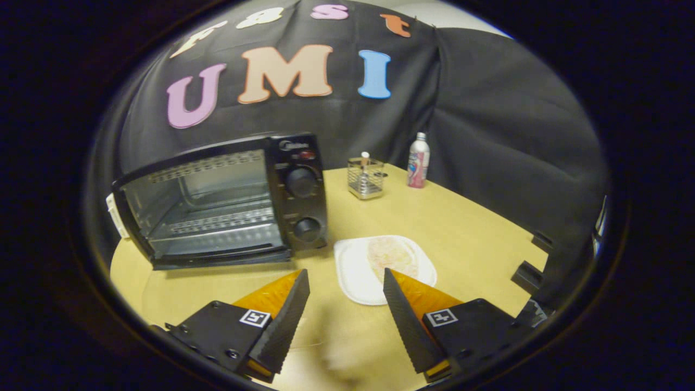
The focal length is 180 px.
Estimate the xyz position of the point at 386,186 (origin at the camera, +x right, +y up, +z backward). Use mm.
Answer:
(115, 61, -576)

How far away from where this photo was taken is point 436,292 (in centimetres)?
9.4

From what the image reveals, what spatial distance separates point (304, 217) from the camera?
229mm

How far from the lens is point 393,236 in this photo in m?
0.30

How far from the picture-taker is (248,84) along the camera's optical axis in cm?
41.1

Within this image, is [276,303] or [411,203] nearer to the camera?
[276,303]

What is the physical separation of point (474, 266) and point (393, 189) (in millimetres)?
370

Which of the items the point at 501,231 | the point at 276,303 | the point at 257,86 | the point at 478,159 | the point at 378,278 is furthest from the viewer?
the point at 478,159

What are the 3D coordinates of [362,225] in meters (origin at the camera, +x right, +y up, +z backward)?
(0.023, -0.053, -0.354)

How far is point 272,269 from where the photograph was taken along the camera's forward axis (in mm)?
226

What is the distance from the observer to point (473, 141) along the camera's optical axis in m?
0.67

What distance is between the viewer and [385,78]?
585 mm

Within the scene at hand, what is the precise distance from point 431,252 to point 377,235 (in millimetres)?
108

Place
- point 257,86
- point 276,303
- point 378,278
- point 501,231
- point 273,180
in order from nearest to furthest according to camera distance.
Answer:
point 276,303 < point 273,180 < point 378,278 < point 501,231 < point 257,86

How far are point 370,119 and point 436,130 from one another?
1.364 feet

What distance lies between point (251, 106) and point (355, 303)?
2.318 ft

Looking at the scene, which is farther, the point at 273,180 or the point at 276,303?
the point at 273,180

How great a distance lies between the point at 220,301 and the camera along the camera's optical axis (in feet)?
0.49

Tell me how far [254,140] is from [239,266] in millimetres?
208

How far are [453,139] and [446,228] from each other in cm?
68.1

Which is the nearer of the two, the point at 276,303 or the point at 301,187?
the point at 276,303

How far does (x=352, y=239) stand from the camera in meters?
0.29

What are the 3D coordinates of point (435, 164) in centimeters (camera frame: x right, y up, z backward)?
(48.3, 24.9, -91.7)
